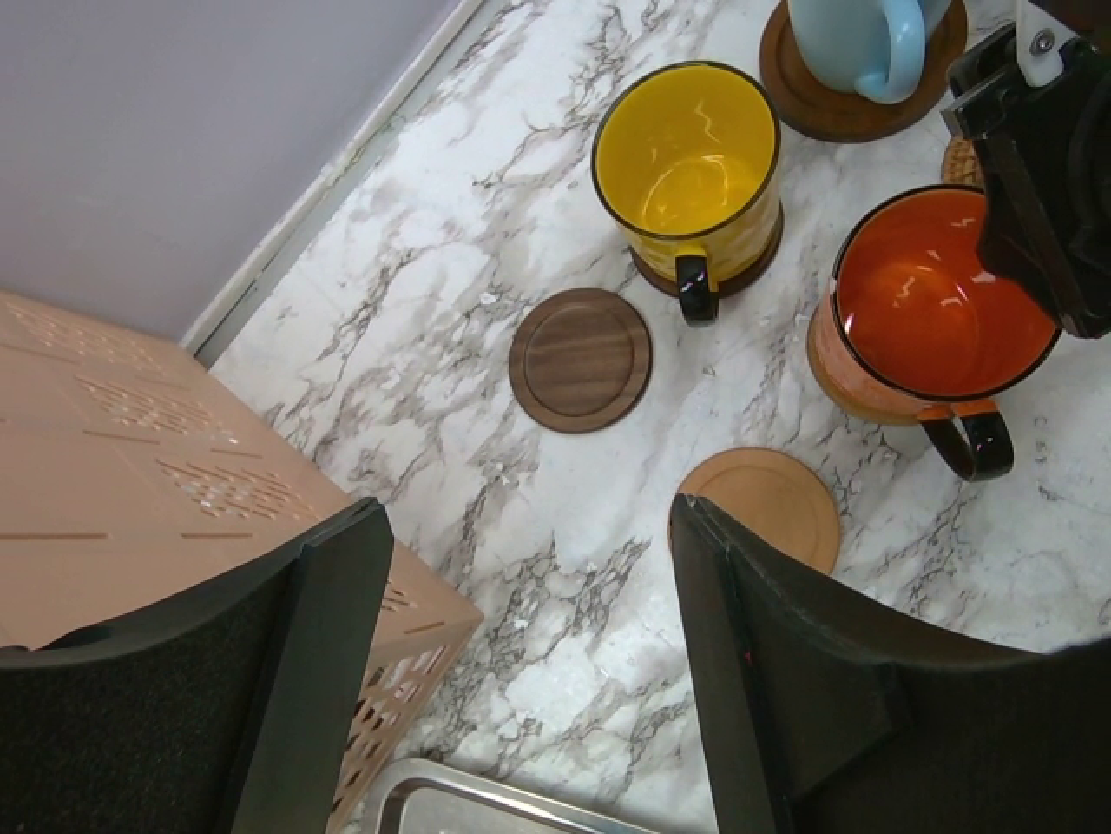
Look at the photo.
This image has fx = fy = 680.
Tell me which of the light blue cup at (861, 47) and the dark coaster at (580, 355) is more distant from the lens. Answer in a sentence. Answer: The dark coaster is more distant.
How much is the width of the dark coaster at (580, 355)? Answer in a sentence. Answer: I'd put it at 8.9 centimetres.
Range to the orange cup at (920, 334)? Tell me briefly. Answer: Estimated at 34.6 centimetres.
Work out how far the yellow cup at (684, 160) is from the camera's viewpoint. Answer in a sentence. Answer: I'd say 39.1 centimetres.
